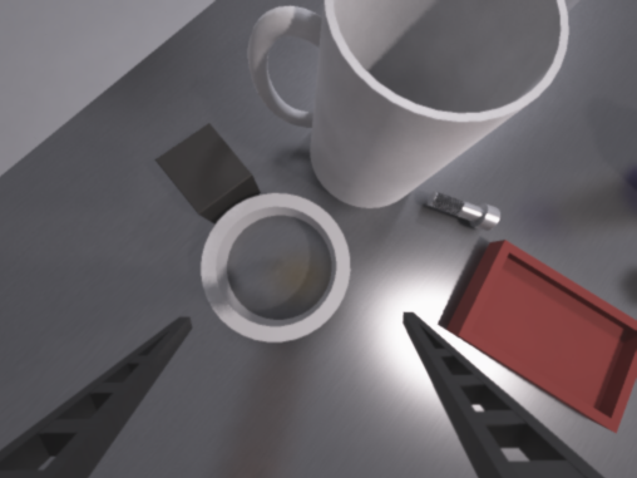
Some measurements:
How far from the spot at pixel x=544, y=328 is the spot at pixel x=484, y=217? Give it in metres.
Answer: 0.092 m
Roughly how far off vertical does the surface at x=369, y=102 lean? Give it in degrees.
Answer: 0 degrees
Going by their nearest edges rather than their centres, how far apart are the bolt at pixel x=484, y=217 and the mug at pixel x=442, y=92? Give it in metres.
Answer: 0.013 m
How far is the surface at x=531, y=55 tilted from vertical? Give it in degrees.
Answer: 0 degrees
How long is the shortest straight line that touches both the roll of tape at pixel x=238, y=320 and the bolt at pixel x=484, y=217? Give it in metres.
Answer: 0.073 m
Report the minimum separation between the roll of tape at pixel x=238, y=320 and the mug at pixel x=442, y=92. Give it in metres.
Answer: 0.020 m
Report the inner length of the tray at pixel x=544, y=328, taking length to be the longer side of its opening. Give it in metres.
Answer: 0.111 m
